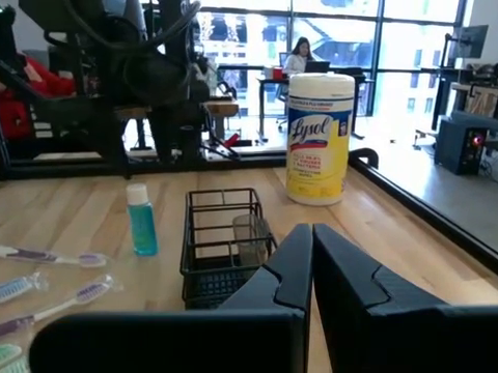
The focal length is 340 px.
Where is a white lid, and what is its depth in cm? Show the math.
Location: (321, 85)
Opposite edges: (288, 85), (354, 85)
Span in pixels = 354 − 288 = 66 px
Physical span ≈ 10.1 cm
Distance = focal length × physical span ÷ span in pixels = 340 × 10.1 ÷ 66 = 52.0 cm
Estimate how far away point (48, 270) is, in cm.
37.9
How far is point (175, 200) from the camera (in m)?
0.57
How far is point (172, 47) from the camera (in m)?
0.32
